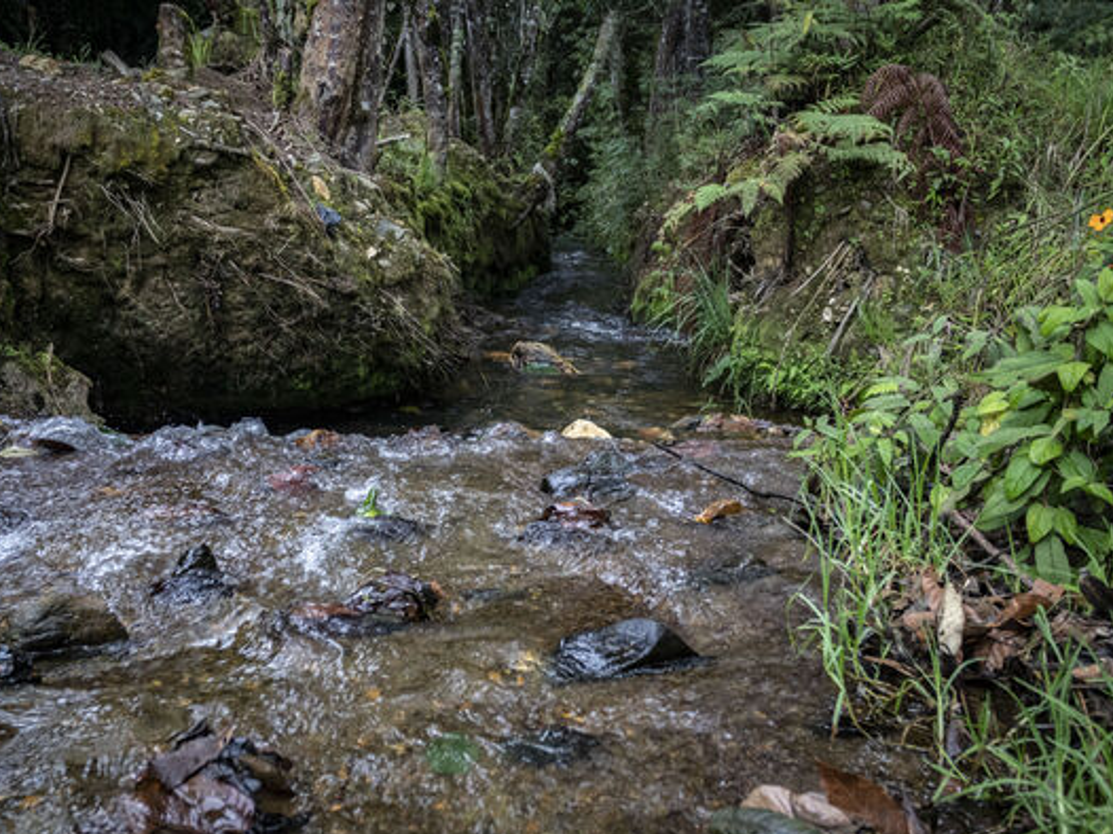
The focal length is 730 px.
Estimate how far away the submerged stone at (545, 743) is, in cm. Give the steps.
Opposite edges: (504, 750), (599, 741)
Actual size ≈ 21.0 cm
Size in pixels = sqrt((599 - 504)^2 + (750 - 741)^2) = 95 px
Distance = focal length * actual size / size in pixels = 730 * 21.0 / 95 = 161.4 cm
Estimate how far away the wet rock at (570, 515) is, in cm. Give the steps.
Opposite edges: (542, 510), (610, 517)
Actual size ≈ 27.3 cm
Size in pixels = sqrt((610 - 542)^2 + (517 - 510)^2) = 68 px
Distance = focal length * actual size / size in pixels = 730 * 27.3 / 68 = 293.1 cm
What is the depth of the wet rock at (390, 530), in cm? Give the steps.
Opposite edges: (352, 525), (429, 530)
Actual size ≈ 30.1 cm
Size in pixels = sqrt((429 - 352)^2 + (530 - 525)^2) = 77 px
Distance = focal length * actual size / size in pixels = 730 * 30.1 / 77 = 285.4 cm
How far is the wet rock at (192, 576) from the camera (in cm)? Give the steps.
Opposite edges: (150, 588), (234, 588)
Actual size ≈ 26.6 cm
Size in pixels = 234 - 150 = 84 px
Distance = focal length * actual size / size in pixels = 730 * 26.6 / 84 = 231.2 cm
